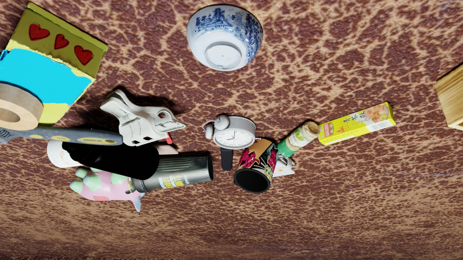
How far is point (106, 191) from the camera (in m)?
0.888
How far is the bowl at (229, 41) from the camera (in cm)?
48.1
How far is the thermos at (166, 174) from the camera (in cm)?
85.3
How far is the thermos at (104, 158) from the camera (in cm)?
70.7
